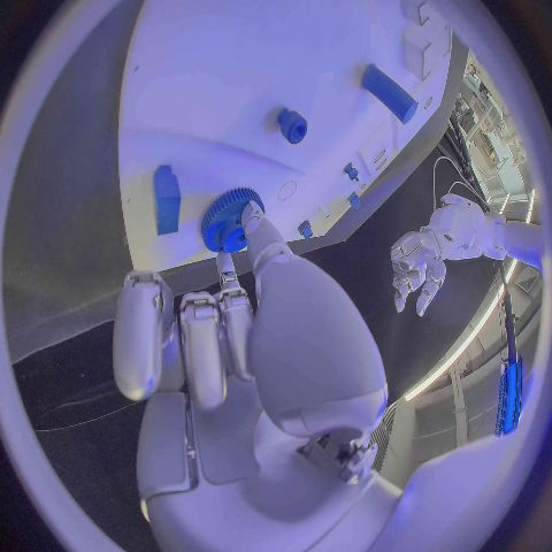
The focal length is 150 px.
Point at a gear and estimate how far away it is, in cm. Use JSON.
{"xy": [229, 220], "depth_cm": 11.9}
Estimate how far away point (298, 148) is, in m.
0.099
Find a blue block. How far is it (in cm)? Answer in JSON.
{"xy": [166, 199], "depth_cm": 5.9}
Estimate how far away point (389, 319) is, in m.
0.834
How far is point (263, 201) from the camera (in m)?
0.147
